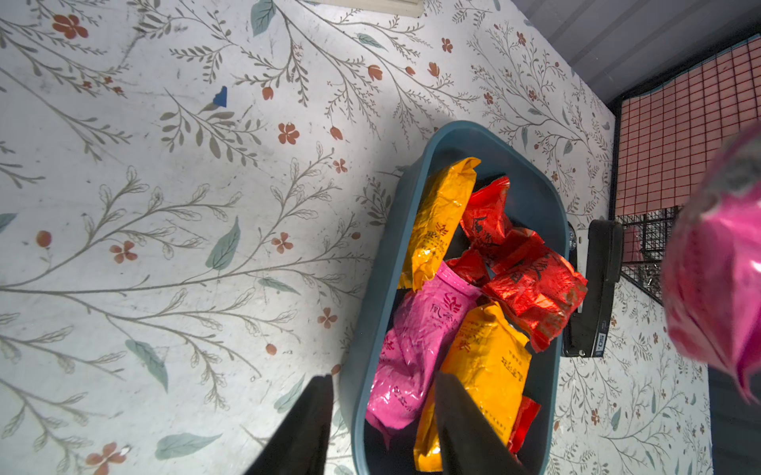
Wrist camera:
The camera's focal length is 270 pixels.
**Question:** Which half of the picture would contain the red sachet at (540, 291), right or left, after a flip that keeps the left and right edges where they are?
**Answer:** right

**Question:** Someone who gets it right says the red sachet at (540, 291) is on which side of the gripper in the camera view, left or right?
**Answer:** right

